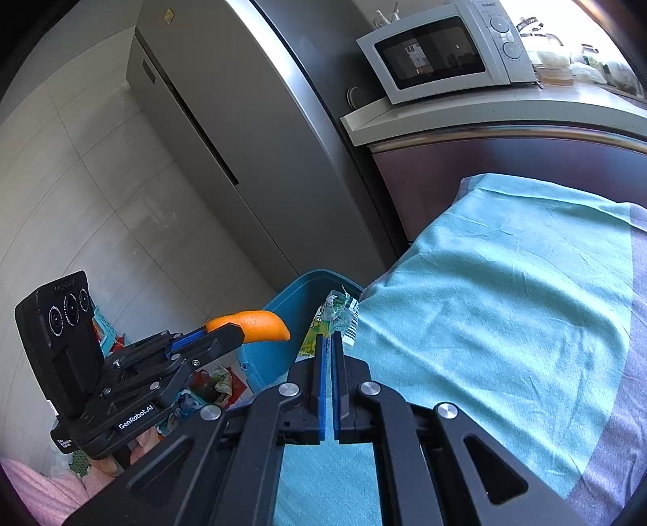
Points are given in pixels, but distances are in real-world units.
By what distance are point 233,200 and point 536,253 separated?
41.65 inches

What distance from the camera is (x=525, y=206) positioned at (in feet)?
0.653

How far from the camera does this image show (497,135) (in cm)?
32.7

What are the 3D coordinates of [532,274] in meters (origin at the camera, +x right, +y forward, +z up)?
(0.165, 0.147, 0.005)

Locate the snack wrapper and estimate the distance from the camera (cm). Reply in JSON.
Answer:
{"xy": [338, 314], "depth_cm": 13.2}

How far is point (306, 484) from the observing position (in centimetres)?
12.8

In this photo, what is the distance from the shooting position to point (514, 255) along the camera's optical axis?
0.171 metres

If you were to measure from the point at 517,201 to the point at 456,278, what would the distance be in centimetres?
13.8

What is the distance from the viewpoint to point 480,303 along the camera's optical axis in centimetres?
16.6

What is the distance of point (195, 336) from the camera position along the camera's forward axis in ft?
0.524

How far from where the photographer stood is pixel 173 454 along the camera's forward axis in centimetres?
4.6

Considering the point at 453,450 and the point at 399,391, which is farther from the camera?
the point at 399,391

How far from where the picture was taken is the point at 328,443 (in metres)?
0.147

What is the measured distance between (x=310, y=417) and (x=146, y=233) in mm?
1332

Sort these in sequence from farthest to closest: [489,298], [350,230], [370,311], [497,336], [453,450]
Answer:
1. [350,230]
2. [370,311]
3. [489,298]
4. [497,336]
5. [453,450]

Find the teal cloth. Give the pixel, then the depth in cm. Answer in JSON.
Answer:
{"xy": [506, 291], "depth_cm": 15.8}

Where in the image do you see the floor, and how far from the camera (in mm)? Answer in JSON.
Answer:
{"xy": [145, 196], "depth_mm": 967}

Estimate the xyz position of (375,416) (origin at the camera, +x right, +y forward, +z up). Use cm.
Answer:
(1.6, 6.9, -4.3)

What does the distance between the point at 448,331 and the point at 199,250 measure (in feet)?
4.344

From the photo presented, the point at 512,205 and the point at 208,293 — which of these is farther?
the point at 208,293
